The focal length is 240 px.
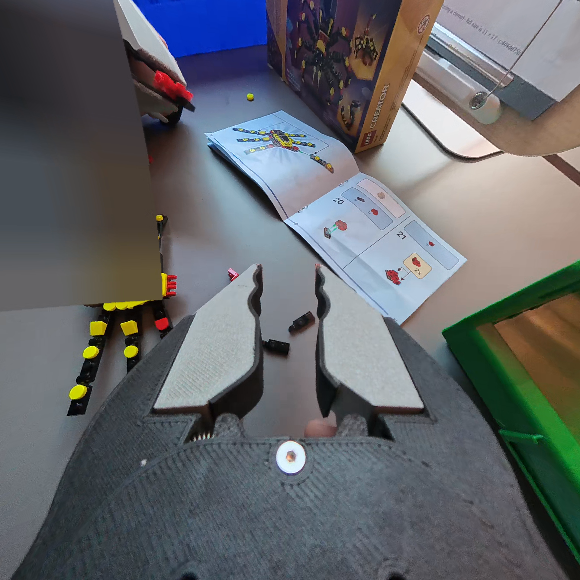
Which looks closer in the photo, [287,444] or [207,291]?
[287,444]

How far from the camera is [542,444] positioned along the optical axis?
119 millimetres

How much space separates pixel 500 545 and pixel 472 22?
0.324 m

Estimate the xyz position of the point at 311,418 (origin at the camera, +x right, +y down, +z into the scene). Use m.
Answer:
(0.015, 0.086, 0.162)

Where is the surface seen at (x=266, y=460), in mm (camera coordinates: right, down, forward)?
(-5, 34, 49)

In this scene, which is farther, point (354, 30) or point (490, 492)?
point (354, 30)

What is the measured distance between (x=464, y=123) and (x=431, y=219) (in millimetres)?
160

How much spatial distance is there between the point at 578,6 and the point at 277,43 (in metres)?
0.267

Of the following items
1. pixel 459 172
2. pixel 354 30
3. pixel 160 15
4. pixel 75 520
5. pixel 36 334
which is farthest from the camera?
pixel 160 15

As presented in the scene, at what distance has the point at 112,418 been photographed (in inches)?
2.37

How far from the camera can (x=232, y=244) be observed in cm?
21.4

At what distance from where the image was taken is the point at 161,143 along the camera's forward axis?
0.260 meters

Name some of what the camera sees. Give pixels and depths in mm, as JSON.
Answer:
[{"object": "green bin", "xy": [502, 361], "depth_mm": 132}, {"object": "spider model", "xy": [125, 320], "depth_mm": 175}, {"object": "box", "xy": [361, 78], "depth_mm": 215}]

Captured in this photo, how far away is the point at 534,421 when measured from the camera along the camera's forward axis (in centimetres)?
12.1

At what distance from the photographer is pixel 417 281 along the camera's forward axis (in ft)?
0.676

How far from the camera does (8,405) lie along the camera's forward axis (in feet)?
0.515

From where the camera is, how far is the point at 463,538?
40 millimetres

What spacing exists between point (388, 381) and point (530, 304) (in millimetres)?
117
